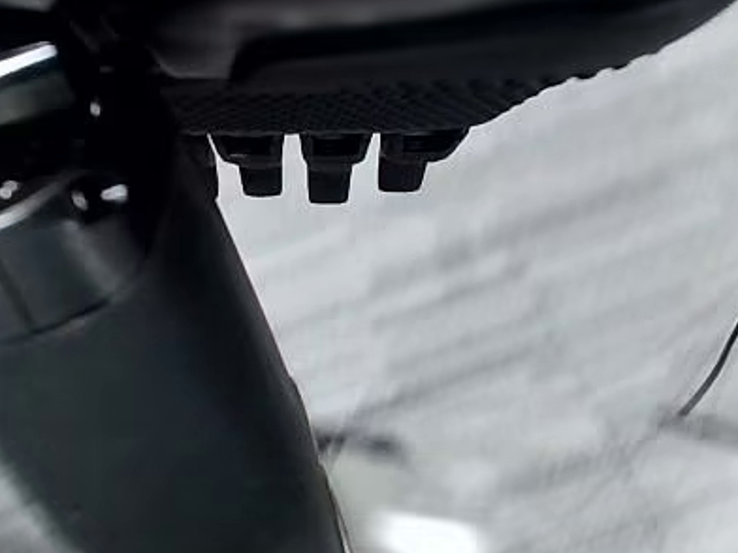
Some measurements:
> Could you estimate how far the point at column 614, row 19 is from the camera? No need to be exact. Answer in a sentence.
I'd estimate 7 centimeters.
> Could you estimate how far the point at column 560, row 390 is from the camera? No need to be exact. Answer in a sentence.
I'd estimate 66 centimeters.
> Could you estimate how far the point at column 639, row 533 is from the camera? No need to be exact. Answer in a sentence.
I'd estimate 63 centimeters.
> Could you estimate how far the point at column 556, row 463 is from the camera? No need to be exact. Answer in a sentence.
I'd estimate 64 centimeters.
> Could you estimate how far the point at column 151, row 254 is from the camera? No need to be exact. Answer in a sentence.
I'd estimate 6 centimeters.
